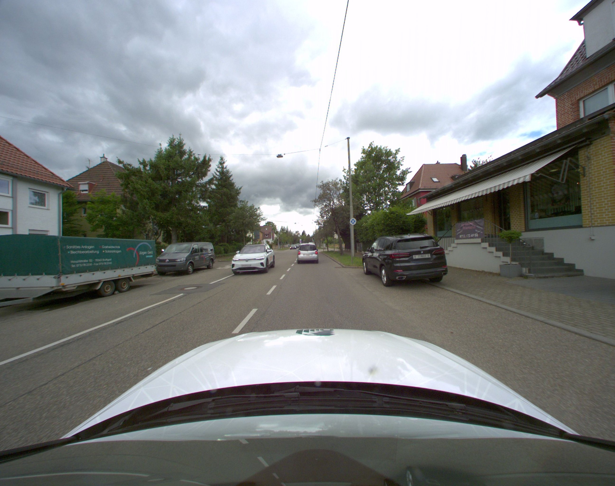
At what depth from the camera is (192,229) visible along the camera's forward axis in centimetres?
2321

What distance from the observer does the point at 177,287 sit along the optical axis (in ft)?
31.8

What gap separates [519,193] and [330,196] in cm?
1524

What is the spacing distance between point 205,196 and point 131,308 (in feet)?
70.5

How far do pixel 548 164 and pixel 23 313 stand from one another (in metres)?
17.9

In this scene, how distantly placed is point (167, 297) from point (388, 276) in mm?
7247

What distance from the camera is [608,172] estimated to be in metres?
6.58

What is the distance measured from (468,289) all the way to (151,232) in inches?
1151

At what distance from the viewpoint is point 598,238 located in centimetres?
681

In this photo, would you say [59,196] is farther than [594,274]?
Yes

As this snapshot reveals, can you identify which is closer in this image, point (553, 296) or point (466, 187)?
point (553, 296)

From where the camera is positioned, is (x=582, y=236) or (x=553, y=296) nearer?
(x=553, y=296)

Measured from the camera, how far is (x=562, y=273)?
23.7 ft

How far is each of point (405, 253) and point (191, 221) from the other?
22.3 meters

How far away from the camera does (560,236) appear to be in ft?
25.8

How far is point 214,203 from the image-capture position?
36869mm

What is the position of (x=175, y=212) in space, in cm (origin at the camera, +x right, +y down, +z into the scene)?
(-1274, -274, 2158)

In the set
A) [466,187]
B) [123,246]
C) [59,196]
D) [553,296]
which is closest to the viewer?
[553,296]

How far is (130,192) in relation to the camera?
22857 mm

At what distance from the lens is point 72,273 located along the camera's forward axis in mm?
6790

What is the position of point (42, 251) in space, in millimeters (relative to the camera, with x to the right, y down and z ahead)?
(-7581, 277, 6482)

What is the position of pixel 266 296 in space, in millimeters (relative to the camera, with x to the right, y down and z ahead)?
(-1367, 1653, 6999)

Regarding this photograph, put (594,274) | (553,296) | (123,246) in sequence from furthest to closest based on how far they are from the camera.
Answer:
(123,246) → (594,274) → (553,296)
